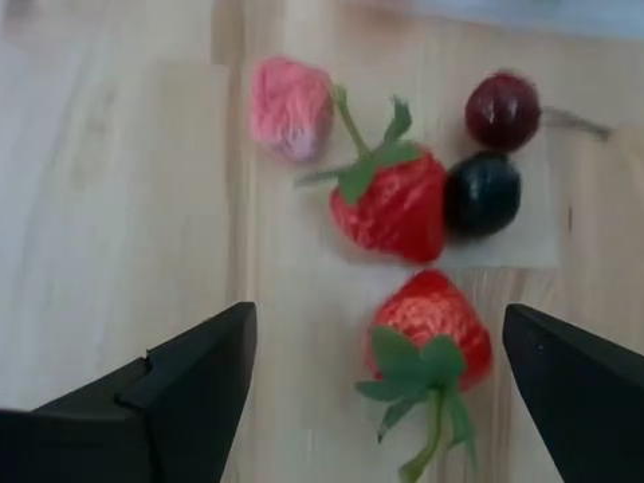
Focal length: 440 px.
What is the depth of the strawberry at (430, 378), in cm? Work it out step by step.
Actual span ≈ 2.6 cm
Endpoints: (370, 367), (473, 386)
Span in pixels = √((473 - 370)² + (386 - 367)²) = 105 px
Distance = focal length × actual span / span in pixels = 440 × 2.6 / 105 = 10.9 cm
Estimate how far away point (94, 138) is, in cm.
13.1
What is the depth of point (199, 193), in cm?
13.1
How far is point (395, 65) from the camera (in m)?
0.144
